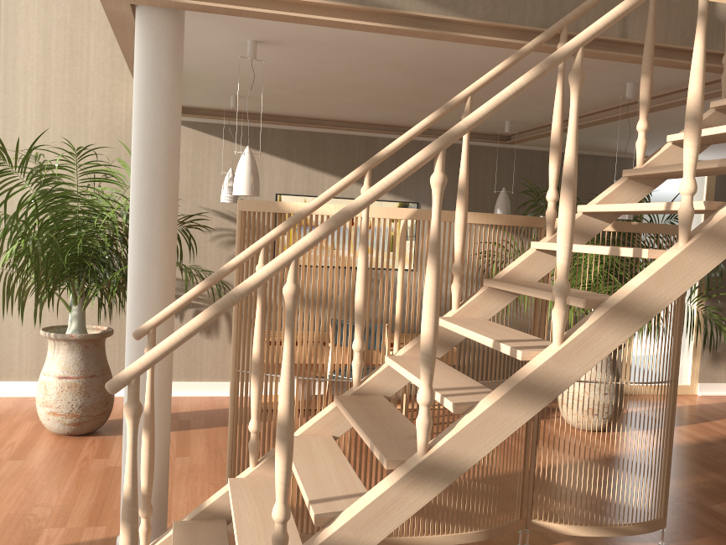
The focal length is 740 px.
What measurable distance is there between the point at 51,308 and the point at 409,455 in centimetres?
479

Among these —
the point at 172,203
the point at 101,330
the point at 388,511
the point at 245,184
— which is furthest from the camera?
the point at 101,330

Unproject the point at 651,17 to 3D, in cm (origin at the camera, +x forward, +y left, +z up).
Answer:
(331, -129, 114)

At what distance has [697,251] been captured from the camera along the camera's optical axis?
236cm

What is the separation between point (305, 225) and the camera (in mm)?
3285

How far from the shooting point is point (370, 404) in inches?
116

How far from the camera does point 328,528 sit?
86.5 inches

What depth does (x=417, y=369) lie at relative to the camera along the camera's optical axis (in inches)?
112

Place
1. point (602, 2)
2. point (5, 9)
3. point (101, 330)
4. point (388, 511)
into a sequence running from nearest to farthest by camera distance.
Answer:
point (388, 511), point (602, 2), point (101, 330), point (5, 9)

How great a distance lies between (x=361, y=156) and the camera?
672cm

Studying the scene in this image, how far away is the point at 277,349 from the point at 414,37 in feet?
4.98

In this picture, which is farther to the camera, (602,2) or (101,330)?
(101,330)

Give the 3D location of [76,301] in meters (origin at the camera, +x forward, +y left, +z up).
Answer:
(5.17, 1.98, -0.20)

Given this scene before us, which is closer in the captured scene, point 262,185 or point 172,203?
point 172,203

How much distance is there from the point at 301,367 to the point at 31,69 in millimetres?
3260

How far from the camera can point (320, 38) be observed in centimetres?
375

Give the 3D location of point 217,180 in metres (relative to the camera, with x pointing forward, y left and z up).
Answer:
(6.45, 1.26, 0.79)

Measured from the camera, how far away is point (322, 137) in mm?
6629

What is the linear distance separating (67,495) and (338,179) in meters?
3.61

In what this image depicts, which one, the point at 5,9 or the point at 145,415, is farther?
the point at 5,9

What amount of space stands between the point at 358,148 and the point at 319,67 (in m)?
2.30

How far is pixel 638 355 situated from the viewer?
24.7ft

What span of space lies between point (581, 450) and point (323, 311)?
300 cm
